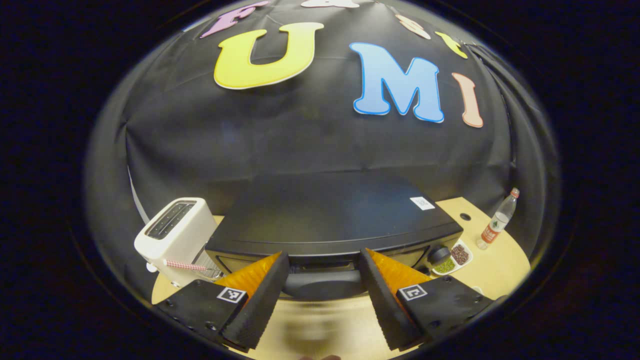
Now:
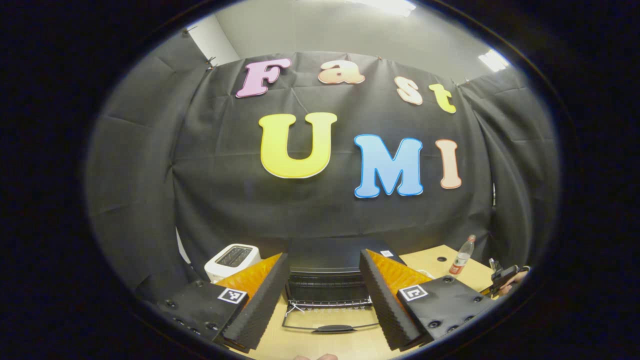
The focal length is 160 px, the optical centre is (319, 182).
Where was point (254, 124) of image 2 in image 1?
[213, 48]
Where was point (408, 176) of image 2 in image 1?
[426, 97]
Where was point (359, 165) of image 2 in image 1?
[358, 73]
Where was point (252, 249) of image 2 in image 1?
[196, 203]
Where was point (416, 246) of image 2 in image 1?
[436, 193]
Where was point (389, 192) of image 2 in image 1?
[402, 111]
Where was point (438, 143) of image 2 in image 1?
[455, 75]
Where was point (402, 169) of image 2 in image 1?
[417, 87]
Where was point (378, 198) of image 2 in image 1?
[388, 118]
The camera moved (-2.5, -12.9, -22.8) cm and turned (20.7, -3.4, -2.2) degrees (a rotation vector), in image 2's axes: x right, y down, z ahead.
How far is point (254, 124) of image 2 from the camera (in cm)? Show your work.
Match in image 1: (213, 48)
Lens distortion: too large to triangulate
Depth by eye ≈ 65.3 cm
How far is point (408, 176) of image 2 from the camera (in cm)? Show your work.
Match in image 1: (426, 97)
Lens distortion: too large to triangulate
Depth by eye ≈ 66.5 cm
